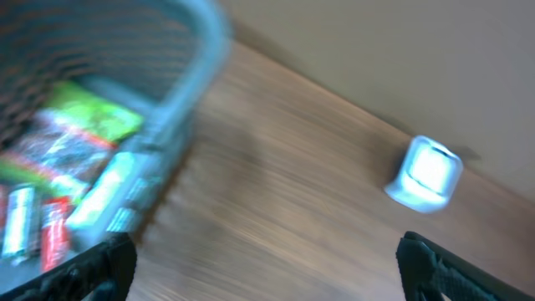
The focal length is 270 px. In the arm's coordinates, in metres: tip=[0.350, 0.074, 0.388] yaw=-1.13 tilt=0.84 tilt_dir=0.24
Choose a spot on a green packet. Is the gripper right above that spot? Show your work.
Green packet: at (104, 118)
Spot straight below the gripper: (214, 252)
Gap right in the picture: about -0.197 m
Gap up in the picture: about 0.204 m
Picture right, in the arm's axes = (cos(yaw), sin(yaw)) = (cos(-1.13), sin(-1.13)) = (0.427, -0.904)
Picture up, in the arm's axes = (-sin(yaw), cos(yaw)) = (0.904, 0.427)
Move = gap right * picture right + gap up * picture up = -0.197 * (0.427, -0.904) + 0.204 * (0.904, 0.427) = (0.100, 0.265) m
Target = tip + move = (0.350, 0.074) + (0.100, 0.265) = (0.450, 0.339) m
Distance to move = sqrt(0.100^2 + 0.265^2) = 0.283 m
Lined up (within 0.02 m)? 0.283 >= 0.02, so no
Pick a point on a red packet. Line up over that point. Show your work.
Red packet: at (54, 239)
Spot straight below the gripper: (214, 252)
Gap right in the picture: about -0.229 m
Gap up in the picture: about 0.013 m
Picture right, in the arm's axes = (cos(yaw), sin(yaw)) = (cos(-1.13), sin(-1.13)) = (0.427, -0.904)
Picture up, in the arm's axes = (-sin(yaw), cos(yaw)) = (0.904, 0.427)
Move = gap right * picture right + gap up * picture up = -0.229 * (0.427, -0.904) + 0.013 * (0.904, 0.427) = (-0.086, 0.213) m
Target = tip + move = (0.350, 0.074) + (-0.086, 0.213) = (0.264, 0.287) m
Distance to move = sqrt((-0.086)^2 + 0.213^2) = 0.230 m
Lined up to begin with (within 0.02 m)? 0.230 >= 0.02, so no
